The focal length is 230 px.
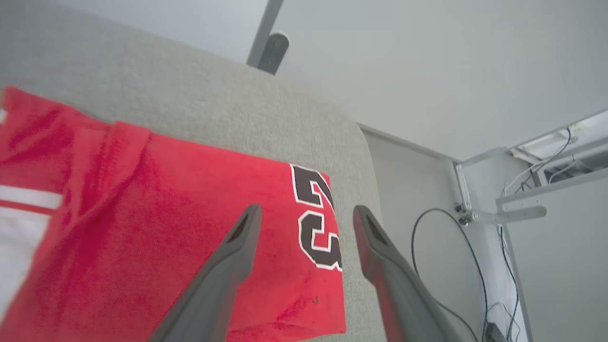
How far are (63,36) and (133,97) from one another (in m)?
0.085

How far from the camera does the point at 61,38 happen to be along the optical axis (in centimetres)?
19.6

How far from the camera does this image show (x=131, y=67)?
0.217 m

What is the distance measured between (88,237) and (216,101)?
0.550 feet

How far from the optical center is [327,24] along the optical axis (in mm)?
478

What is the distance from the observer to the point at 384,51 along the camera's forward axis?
0.542 meters

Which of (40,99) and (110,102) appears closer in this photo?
(40,99)

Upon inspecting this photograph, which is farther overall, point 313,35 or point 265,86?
point 313,35

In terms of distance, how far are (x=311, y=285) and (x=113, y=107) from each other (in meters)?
0.221

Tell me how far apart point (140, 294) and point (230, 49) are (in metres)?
0.427

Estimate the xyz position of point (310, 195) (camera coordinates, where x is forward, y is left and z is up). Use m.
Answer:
(0.226, -0.007, -0.024)

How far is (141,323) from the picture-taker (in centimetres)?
12.8

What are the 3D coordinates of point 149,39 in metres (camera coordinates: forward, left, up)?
(0.242, 0.163, 0.139)

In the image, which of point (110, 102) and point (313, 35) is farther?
point (313, 35)

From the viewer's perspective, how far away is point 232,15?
0.379m

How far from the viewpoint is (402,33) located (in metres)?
0.505

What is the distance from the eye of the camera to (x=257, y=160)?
21.3 cm

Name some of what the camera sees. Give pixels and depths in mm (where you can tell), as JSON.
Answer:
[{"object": "black cable", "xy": [413, 233]}, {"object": "garment", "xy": [166, 213], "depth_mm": 153}, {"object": "dark pole", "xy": [266, 37], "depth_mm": 434}]
